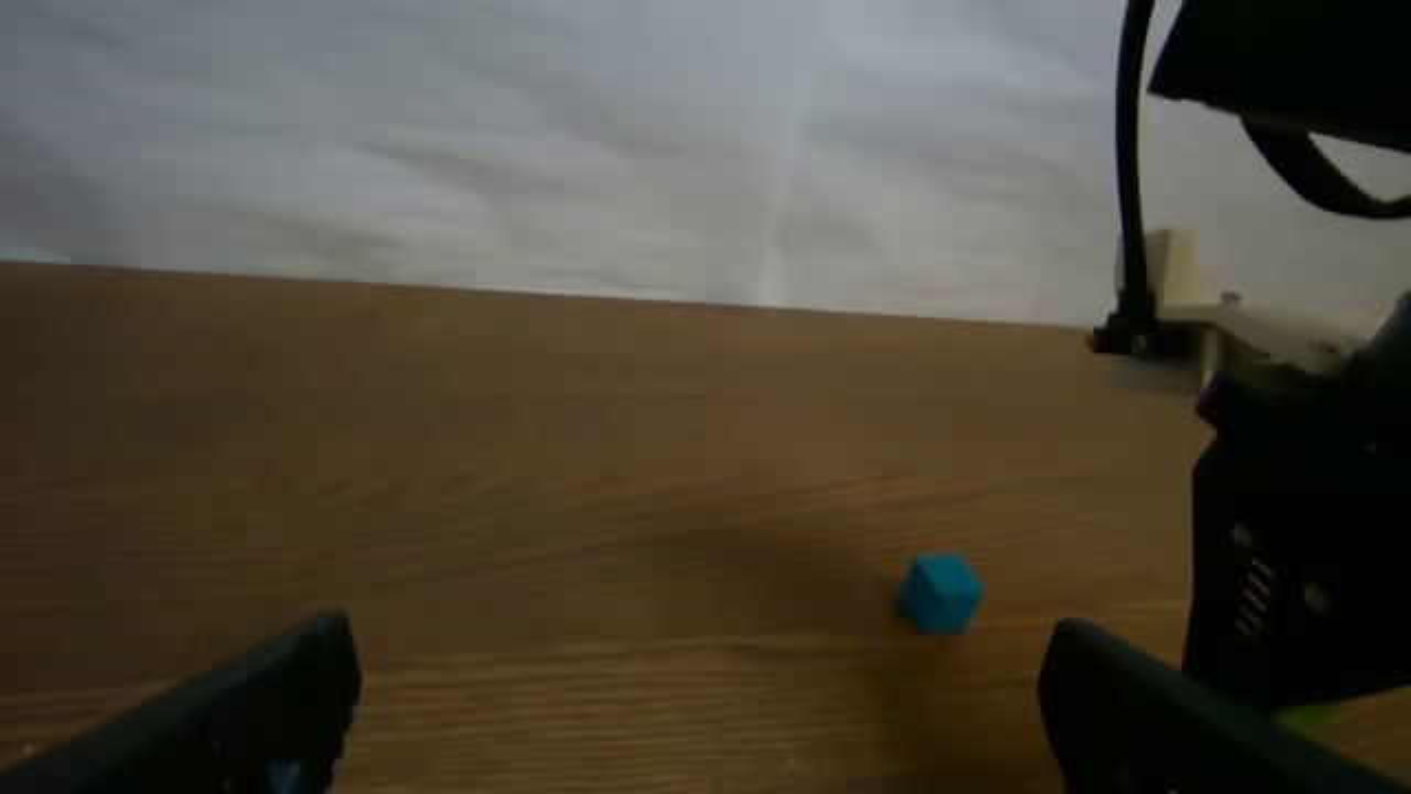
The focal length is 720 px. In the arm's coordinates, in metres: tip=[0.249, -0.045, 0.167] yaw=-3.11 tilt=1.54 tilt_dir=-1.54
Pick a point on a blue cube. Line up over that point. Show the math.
Blue cube: pixel (940, 592)
Where the gripper would land: below the image
Error right in the image ≈ 0.133 m
Error up in the image ≈ 0.197 m
Image right, in the arm's axes = (cos(yaw), sin(yaw)) = (cos(-3.11), sin(-3.11)) = (-1.000, -0.032)
Image up, in the arm's axes = (-sin(yaw), cos(yaw)) = (0.032, -1.000)
Move = error right × image right + error up × image up = 0.133 × (-1.000, -0.032) + 0.197 × (0.032, -1.000) = (-0.127, -0.201) m
Goal = tip + move = (0.249, -0.045) + (-0.127, -0.201) = (0.122, -0.246) m
Distance to move = √((-0.127)² + (-0.201)²) = 0.238 m
Lined up before moving (within 0.02 m)? 0.238 ≥ 0.02, so no
